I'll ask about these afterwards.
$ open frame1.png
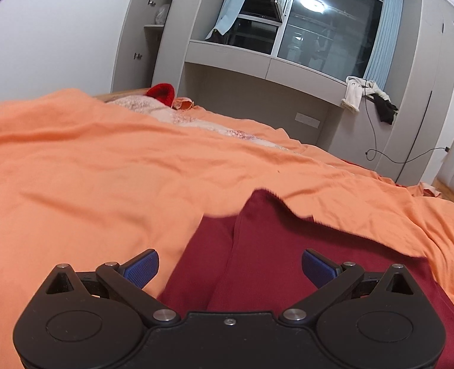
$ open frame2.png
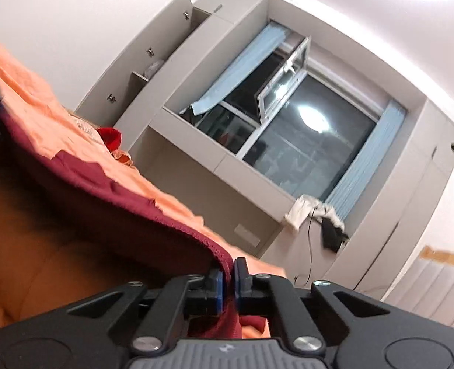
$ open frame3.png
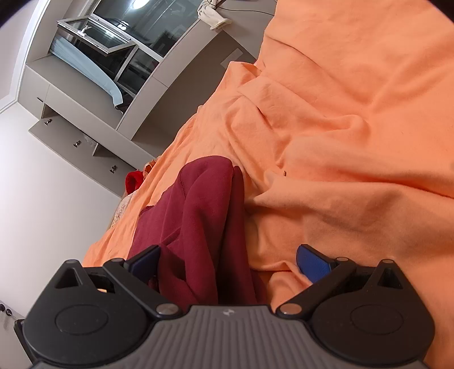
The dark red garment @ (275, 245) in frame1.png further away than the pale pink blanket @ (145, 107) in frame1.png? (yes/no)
no
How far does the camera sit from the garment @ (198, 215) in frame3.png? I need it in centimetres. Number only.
16.6
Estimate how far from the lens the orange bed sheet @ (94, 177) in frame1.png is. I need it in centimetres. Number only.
30.3
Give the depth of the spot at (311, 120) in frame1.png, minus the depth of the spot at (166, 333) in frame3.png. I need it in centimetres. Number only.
206.1
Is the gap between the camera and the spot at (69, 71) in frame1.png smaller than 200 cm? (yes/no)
yes
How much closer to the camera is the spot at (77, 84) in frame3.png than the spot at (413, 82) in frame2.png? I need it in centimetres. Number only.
36.7
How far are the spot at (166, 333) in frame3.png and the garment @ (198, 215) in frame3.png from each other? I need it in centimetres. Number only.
12.0
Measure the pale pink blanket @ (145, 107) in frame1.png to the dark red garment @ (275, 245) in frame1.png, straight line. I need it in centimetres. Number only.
82.3
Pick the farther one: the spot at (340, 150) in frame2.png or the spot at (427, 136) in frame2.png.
spot at (340, 150) in frame2.png
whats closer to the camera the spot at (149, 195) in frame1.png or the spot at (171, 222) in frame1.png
spot at (171, 222) in frame1.png
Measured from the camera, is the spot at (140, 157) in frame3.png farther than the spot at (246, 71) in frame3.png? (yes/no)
yes
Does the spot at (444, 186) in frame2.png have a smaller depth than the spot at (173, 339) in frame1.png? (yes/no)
no
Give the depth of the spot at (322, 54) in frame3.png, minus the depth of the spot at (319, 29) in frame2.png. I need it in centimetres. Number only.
-216.0
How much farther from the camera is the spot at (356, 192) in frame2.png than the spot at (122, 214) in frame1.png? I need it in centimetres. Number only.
213.7
